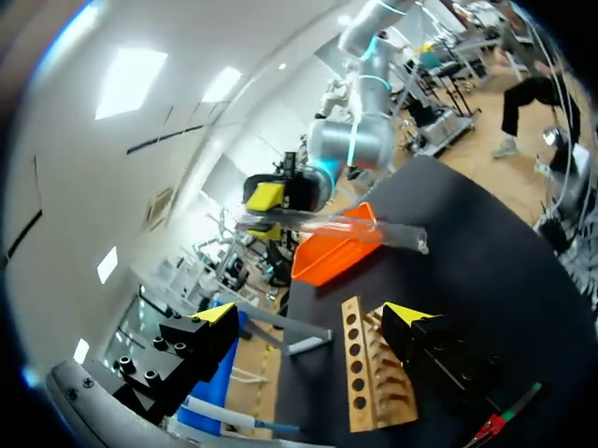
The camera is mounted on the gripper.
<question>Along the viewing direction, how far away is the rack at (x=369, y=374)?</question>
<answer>About 0.7 feet.</answer>
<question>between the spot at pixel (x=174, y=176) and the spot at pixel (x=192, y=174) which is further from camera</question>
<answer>The spot at pixel (x=192, y=174).</answer>
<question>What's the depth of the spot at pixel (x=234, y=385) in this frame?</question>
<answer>About 6.2 feet.</answer>
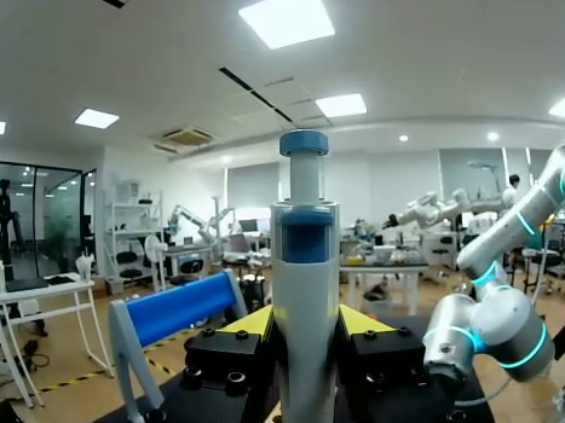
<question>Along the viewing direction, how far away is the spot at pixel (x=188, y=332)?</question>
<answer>About 7.6 feet.</answer>
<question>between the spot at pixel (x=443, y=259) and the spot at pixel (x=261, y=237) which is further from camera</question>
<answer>The spot at pixel (x=261, y=237).</answer>
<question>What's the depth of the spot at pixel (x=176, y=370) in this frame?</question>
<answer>About 5.2 feet.</answer>
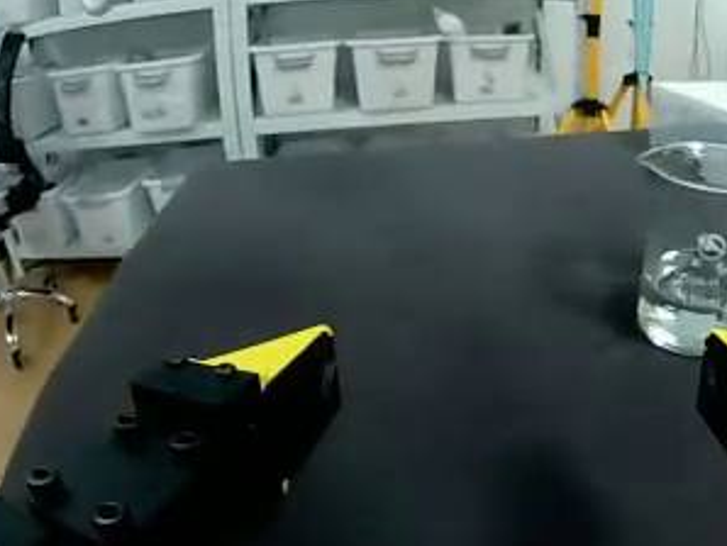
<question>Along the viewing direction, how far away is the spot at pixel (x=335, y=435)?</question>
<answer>About 0.6 feet.</answer>
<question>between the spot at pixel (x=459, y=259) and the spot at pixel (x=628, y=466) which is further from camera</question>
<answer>The spot at pixel (x=459, y=259).</answer>
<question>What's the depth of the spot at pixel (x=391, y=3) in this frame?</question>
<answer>About 5.8 feet.</answer>
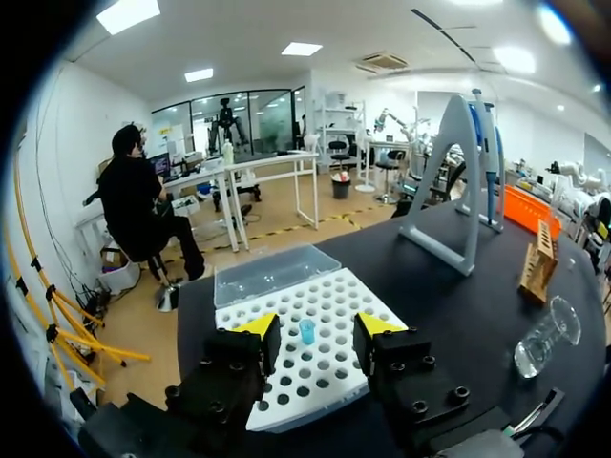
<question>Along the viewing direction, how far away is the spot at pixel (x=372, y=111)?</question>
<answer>About 15.0 feet.</answer>
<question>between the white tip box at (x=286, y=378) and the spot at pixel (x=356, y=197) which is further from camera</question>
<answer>The spot at pixel (x=356, y=197).</answer>
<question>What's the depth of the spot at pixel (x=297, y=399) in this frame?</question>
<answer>About 0.3 feet.</answer>
